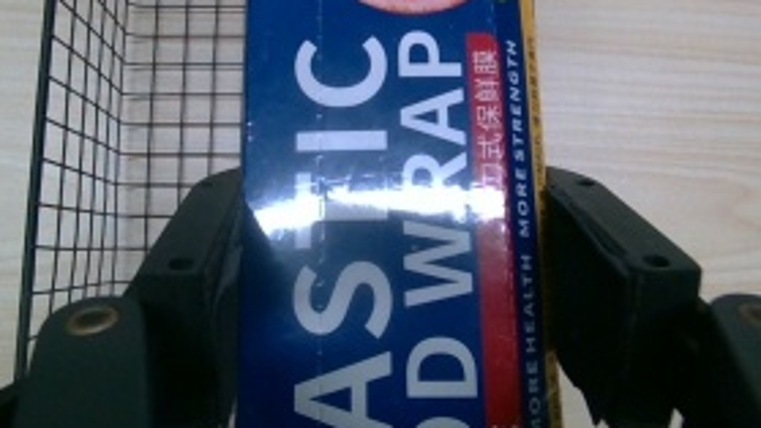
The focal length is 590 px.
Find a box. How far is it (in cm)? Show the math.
Position in the image: (396, 410)
Endpoints: (246, 174), (538, 174)
Size in the image = 538 - 246 = 292 px
Physical size ≈ 4.4 cm
Distance from the camera = focal length × physical size / size in the image = 590 × 4.4 / 292 = 8.9 cm
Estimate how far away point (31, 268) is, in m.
0.171
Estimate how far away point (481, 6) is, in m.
0.096
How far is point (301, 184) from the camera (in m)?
0.090
